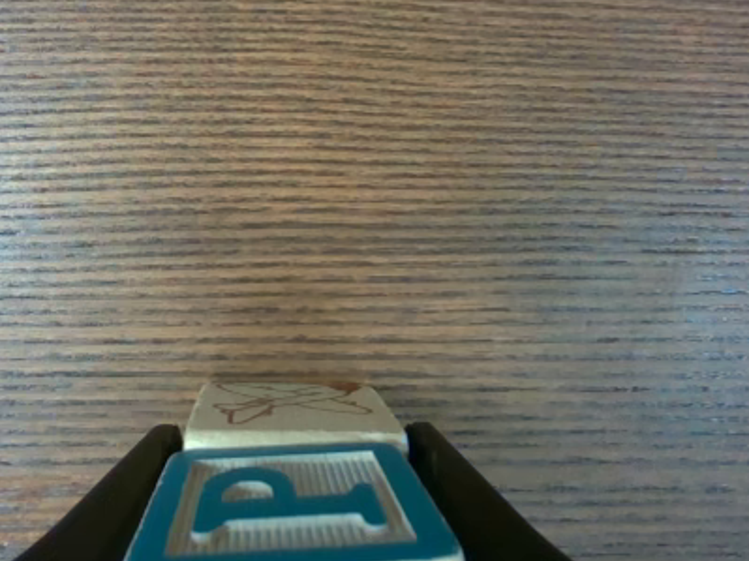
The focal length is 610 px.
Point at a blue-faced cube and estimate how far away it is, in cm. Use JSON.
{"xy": [273, 511], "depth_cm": 6.2}
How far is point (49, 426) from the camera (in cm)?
10.9
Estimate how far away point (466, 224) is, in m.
0.112
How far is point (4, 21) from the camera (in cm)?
10.7
